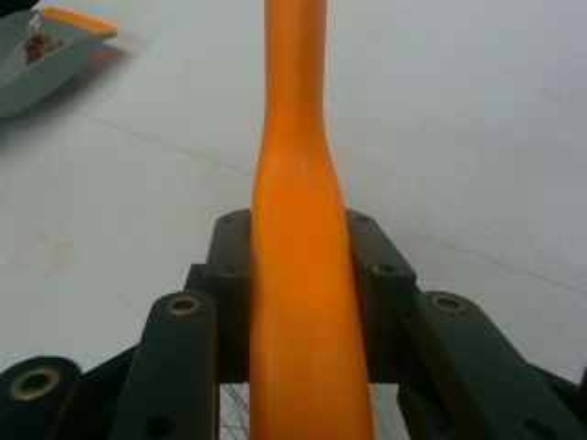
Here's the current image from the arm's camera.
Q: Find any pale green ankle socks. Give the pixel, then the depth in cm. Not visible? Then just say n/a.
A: n/a
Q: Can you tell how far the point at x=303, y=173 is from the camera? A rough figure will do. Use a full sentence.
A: From the viewpoint of this photo, the point at x=303, y=173 is 10 cm away.
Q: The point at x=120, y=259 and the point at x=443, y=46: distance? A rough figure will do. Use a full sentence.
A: The distance from the point at x=120, y=259 to the point at x=443, y=46 is 21 cm.
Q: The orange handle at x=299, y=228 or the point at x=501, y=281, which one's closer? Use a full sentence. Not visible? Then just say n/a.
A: Looking at the point at x=501, y=281 and the orange handle at x=299, y=228, the camera sits closer to the orange handle at x=299, y=228.
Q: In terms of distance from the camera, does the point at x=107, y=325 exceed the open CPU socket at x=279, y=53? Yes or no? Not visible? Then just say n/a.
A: n/a
